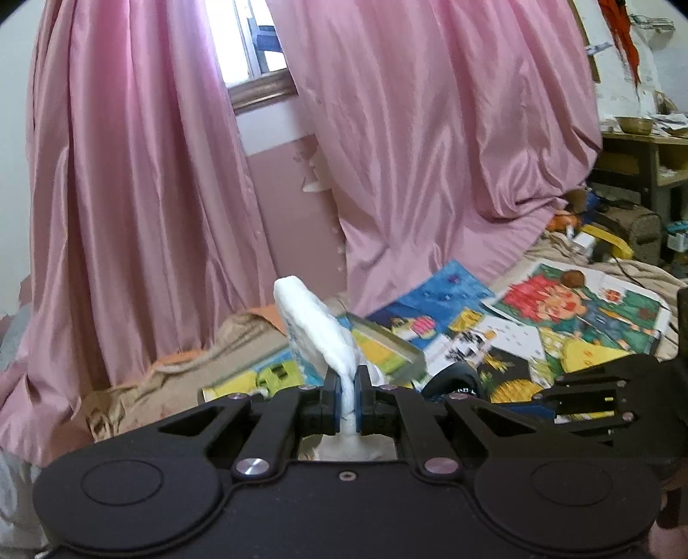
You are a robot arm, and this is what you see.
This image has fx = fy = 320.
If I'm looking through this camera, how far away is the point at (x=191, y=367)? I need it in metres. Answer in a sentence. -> The z-distance from the camera to the point at (x=191, y=367) is 0.650 metres.
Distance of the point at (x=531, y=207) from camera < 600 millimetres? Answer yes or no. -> No.
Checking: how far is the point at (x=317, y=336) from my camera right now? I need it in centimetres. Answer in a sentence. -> From the viewpoint of this photo, the point at (x=317, y=336) is 14.3 centimetres away.
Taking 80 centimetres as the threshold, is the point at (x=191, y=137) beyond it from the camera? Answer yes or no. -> No.
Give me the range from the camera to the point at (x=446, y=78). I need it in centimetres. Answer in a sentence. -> Along the camera's viewing axis, the point at (x=446, y=78) is 63.9 centimetres out.
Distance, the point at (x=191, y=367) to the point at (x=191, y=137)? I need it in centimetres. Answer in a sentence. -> The real-world distance between the point at (x=191, y=367) and the point at (x=191, y=137) is approximately 51.2 centimetres.
